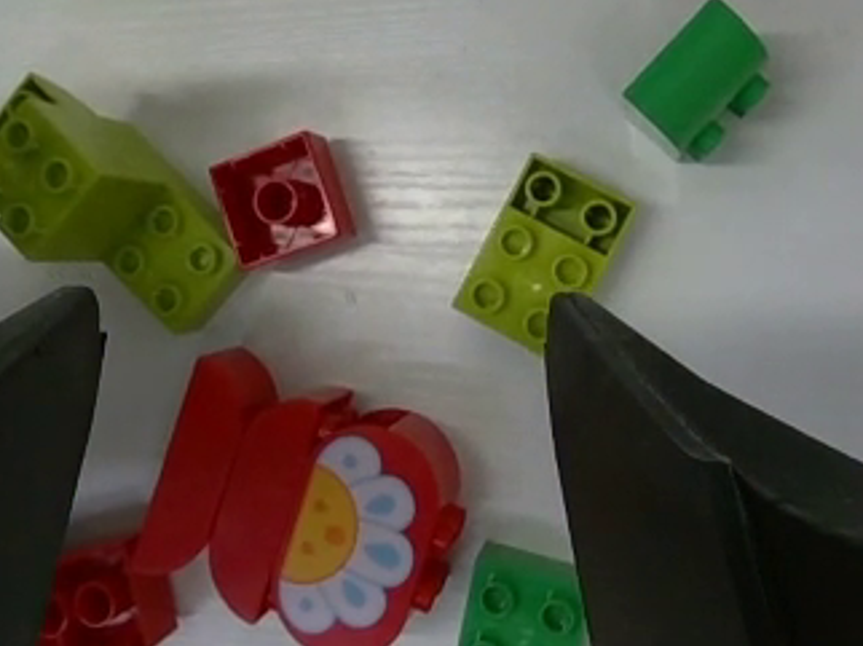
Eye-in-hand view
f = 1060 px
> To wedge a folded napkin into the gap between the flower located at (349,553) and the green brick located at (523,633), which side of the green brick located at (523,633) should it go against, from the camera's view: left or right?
left
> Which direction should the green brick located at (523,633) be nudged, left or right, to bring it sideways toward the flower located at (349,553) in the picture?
left
